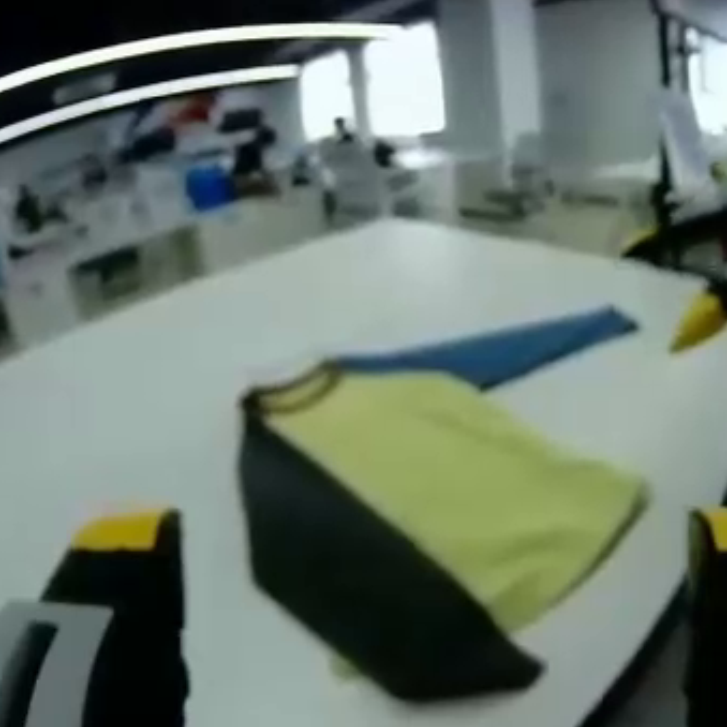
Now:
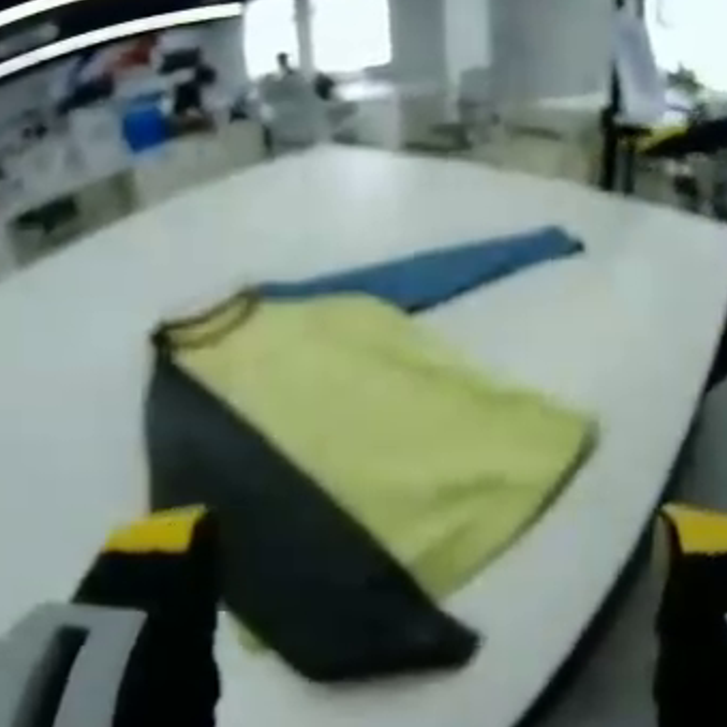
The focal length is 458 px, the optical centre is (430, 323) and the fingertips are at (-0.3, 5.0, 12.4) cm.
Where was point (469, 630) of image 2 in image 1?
[535, 659]
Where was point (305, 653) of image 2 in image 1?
[394, 678]
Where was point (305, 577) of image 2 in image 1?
[396, 615]
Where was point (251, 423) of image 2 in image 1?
[340, 483]
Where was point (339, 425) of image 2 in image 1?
[421, 488]
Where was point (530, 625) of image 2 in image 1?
[587, 653]
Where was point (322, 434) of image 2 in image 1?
[406, 494]
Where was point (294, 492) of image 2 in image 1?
[381, 542]
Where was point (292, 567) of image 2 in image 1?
[384, 606]
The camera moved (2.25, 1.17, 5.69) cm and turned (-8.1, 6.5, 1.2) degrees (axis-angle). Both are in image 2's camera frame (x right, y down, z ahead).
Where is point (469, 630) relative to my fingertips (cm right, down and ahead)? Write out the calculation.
In image 1: (535, 659)
Lens distortion: too large to triangulate
Depth ~ 22.0 cm
Right of the camera ~ 2.3 cm
Down from the camera ~ 17.7 cm
Offset = (right, down, depth) - fingertips = (2.3, 17.7, 22.0) - (-0.3, 5.0, 12.4) = (2.6, 12.7, 9.6) cm
Between the fingers? no
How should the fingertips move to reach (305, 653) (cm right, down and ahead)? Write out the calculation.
In image 1: (394, 678)
Lens distortion: too large to triangulate
Depth ~ 19.0 cm
Right of the camera ~ -6.7 cm
Down from the camera ~ 17.5 cm
Offset = (right, down, depth) - fingertips = (-6.7, 17.5, 19.0) - (-0.3, 5.0, 12.4) = (-6.4, 12.5, 6.6) cm
Between the fingers? no
